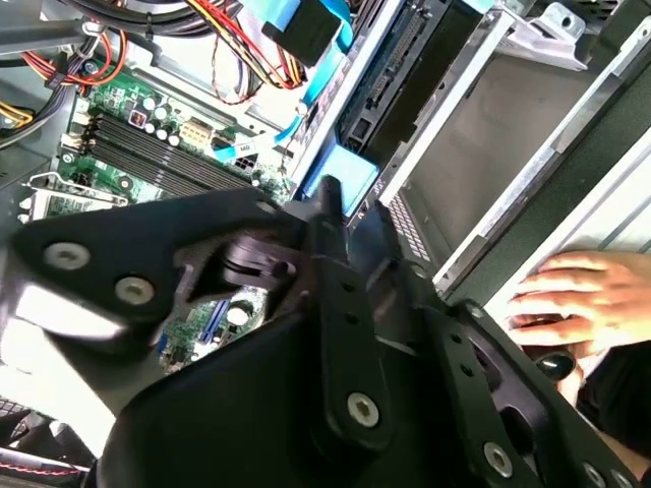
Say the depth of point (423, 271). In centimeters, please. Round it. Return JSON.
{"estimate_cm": 13}
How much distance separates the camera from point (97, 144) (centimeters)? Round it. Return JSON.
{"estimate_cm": 29}
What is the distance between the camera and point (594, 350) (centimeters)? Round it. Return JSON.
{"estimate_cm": 38}
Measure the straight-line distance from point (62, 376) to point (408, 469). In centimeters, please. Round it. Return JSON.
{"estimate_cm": 6}
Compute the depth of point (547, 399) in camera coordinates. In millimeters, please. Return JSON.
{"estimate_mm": 95}
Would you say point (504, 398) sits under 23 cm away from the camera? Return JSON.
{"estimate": true}
